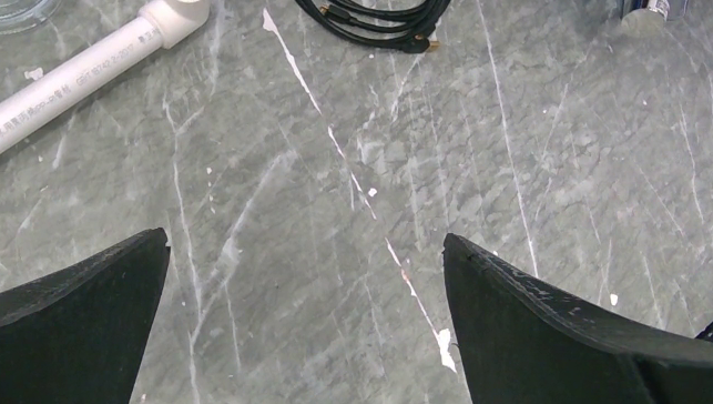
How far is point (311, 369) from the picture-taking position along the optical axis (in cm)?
34.0

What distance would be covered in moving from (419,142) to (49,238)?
0.945ft

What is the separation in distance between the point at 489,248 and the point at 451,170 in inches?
2.85

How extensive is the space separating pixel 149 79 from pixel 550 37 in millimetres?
390

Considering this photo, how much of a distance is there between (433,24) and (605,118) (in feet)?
0.670

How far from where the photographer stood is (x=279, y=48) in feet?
1.267

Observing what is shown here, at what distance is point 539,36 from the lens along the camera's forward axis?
1.606 ft

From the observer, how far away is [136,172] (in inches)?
12.84

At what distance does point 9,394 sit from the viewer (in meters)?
0.073

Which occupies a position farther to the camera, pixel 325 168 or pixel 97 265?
pixel 325 168

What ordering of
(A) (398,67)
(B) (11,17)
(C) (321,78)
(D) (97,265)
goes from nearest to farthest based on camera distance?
1. (D) (97,265)
2. (B) (11,17)
3. (C) (321,78)
4. (A) (398,67)

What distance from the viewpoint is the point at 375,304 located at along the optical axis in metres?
0.367

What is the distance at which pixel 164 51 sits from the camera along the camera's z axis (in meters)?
0.352

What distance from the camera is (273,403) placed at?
326 mm

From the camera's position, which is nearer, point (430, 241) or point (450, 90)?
point (430, 241)

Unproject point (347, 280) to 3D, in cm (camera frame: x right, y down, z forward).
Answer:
(-0.7, 5.9, 36.3)

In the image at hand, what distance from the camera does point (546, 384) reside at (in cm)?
8.4

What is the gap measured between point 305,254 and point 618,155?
13.21 inches

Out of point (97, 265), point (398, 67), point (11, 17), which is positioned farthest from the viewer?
point (398, 67)

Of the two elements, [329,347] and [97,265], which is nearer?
[97,265]

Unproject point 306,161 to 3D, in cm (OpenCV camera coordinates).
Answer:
(-3.9, -3.2, 37.2)

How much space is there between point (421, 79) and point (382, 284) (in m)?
0.185

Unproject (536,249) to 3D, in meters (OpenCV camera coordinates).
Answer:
(0.156, 0.041, 0.429)
